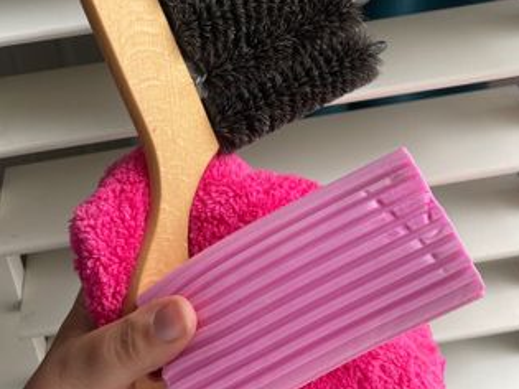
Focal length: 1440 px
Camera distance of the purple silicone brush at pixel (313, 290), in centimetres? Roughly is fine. Around 73 centimetres.
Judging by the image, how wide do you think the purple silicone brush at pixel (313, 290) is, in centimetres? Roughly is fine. Something like 8 centimetres.
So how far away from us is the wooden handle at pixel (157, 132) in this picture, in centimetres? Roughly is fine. The wooden handle at pixel (157, 132) sits about 74 centimetres away.
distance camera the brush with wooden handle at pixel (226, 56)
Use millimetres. 744 millimetres from the camera.
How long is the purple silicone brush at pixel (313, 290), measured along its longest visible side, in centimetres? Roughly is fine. Somewhere around 16 centimetres.
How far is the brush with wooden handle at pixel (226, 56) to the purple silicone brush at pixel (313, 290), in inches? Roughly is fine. About 5 inches, straight-line.
